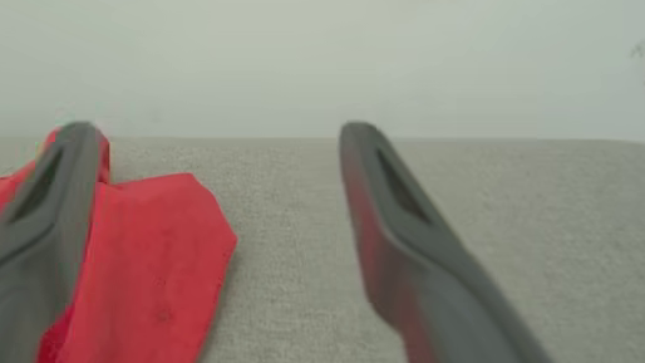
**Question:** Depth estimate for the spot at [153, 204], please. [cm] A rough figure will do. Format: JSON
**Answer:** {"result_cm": 30}

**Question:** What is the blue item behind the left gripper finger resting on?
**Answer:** The item is red, not blue; it rests on a grey surface

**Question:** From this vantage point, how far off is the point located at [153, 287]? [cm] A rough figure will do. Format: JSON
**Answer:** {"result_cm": 26}

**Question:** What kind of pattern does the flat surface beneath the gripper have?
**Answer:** Fine speckles

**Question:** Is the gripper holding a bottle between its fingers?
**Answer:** No, there is no bottle

